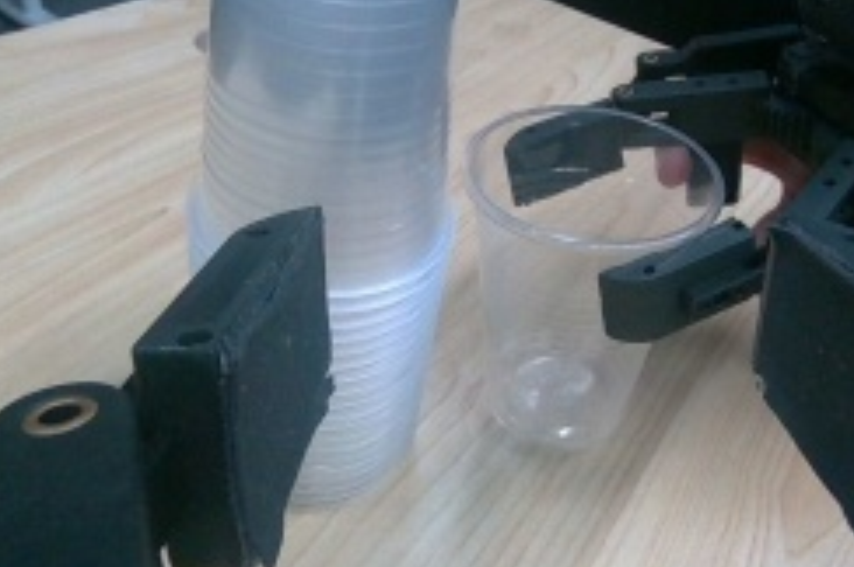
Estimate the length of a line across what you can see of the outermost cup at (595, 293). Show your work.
True size ≈ 10.8 cm
Opposite edges: (595, 110), (595, 442)
Size in pixels = 442 - 110 = 332 px
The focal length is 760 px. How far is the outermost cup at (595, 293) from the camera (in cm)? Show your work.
Depth = focal length * true size / size in pixels = 760 * 10.8 / 332 = 24.7 cm
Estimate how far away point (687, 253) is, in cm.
18.7
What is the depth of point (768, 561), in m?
0.247
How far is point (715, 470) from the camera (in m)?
0.273
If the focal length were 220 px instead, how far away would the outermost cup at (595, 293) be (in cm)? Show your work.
Depth = focal length * true size / size in pixels = 220 * 10.8 / 332 = 7.2 cm
